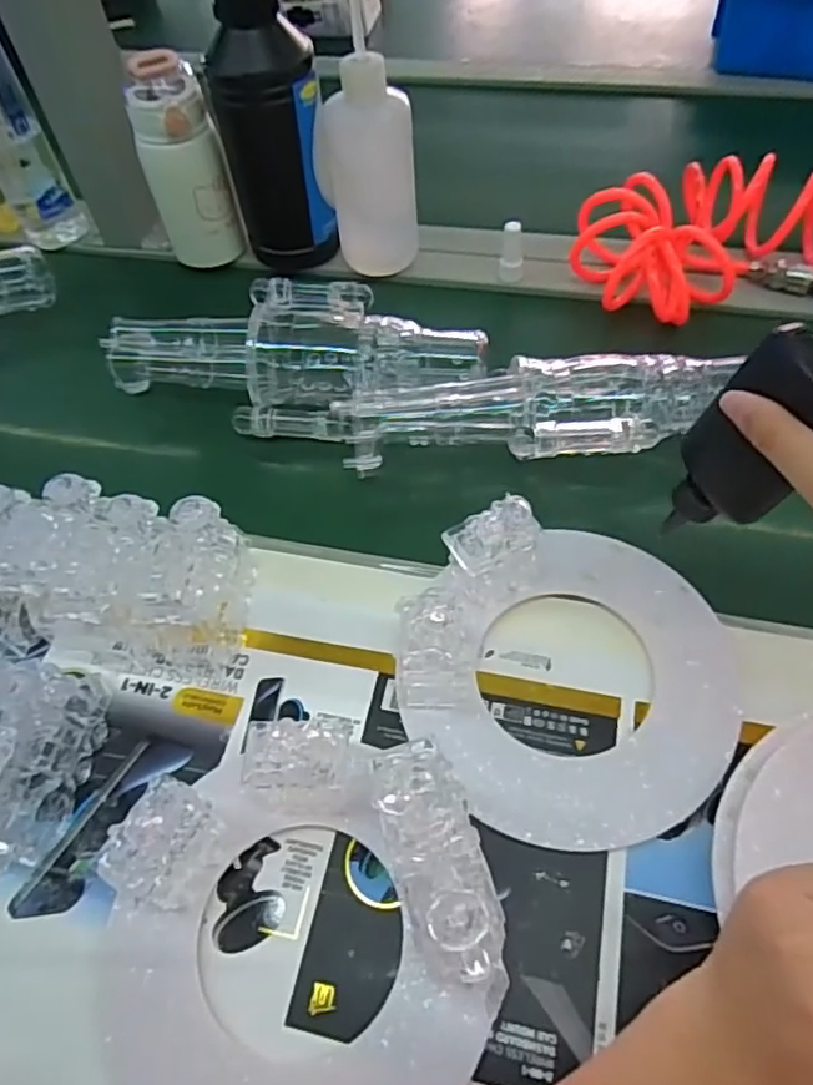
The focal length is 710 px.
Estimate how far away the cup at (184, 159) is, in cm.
63.1
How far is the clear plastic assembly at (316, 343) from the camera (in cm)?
55.8
